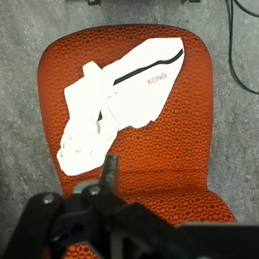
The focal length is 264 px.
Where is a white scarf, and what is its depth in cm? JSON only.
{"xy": [126, 98], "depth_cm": 73.9}
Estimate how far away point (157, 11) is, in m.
1.132
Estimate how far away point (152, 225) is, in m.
0.087
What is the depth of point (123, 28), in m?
0.735
